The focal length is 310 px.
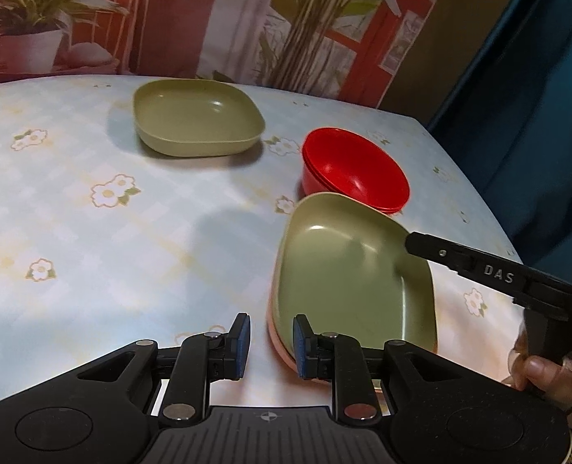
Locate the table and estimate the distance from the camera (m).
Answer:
[70,237], 0.204 m

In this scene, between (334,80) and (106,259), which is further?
(334,80)

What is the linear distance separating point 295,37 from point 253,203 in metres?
0.382

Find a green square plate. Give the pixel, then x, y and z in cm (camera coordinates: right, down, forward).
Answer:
[350,274], at (4.7, 3.1, 21.8)

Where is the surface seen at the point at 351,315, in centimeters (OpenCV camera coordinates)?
(4.5, 5.6, 20.2)

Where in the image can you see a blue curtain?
[543, 93]

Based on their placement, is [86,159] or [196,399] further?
[86,159]

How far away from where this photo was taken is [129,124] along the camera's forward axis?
1.021 ft

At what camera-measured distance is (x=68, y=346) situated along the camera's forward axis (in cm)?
15.6

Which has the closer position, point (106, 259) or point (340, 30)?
point (106, 259)

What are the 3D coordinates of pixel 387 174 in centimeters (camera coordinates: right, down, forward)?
(11.3, -6.5, 32.8)

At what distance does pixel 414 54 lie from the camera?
54.7 centimetres

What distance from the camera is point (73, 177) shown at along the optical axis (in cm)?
23.9

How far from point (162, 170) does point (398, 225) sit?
0.221 meters

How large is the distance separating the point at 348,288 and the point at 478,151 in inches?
21.18

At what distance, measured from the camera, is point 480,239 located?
41.8 cm

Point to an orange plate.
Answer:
(276, 336)

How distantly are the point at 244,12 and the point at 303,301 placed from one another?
1.612 feet

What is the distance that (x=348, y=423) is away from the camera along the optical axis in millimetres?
55

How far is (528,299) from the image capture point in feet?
0.457

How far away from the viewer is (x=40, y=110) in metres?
0.277
